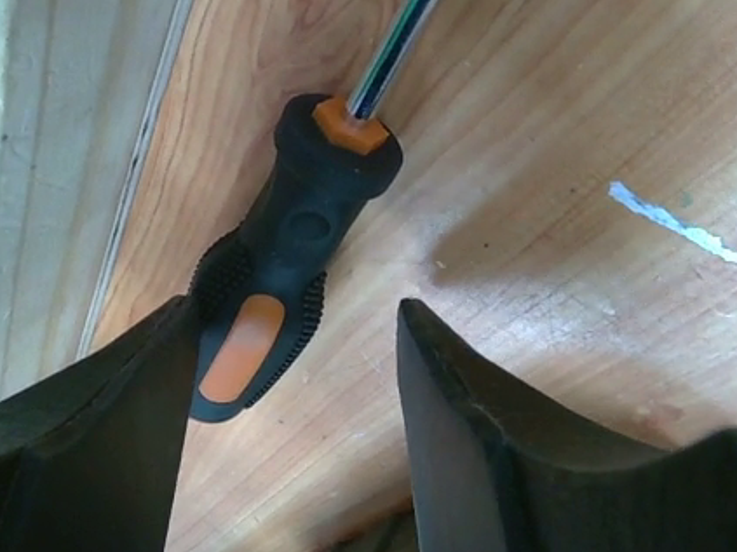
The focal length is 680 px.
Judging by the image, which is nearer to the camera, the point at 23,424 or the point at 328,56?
the point at 23,424

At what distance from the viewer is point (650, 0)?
107mm

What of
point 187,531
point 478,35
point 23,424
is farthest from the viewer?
point 187,531

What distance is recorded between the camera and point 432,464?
4.10 inches

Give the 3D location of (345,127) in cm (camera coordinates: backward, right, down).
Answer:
(-12.5, -0.4, -2.8)

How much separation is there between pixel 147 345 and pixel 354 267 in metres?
0.064

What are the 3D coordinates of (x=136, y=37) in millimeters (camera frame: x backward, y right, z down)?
(-130, -46, -48)

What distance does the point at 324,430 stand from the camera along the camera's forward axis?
20.4 centimetres

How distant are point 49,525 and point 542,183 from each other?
102mm

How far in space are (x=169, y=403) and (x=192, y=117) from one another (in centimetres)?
7.3

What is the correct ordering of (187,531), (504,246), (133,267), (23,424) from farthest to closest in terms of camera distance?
(187,531), (133,267), (504,246), (23,424)

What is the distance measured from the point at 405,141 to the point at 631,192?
0.044 meters

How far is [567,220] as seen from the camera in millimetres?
135

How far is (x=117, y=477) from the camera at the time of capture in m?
0.090

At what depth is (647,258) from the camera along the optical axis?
0.434ft

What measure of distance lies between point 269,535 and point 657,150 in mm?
196

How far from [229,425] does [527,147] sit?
0.142 meters

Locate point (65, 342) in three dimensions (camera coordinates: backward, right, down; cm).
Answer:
(-20.7, -9.5, 2.1)

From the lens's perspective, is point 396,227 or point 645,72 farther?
point 396,227

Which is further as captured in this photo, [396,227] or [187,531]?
[187,531]

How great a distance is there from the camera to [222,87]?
15.1 centimetres

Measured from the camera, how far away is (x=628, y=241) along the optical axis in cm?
13.2

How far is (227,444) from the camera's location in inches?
9.09
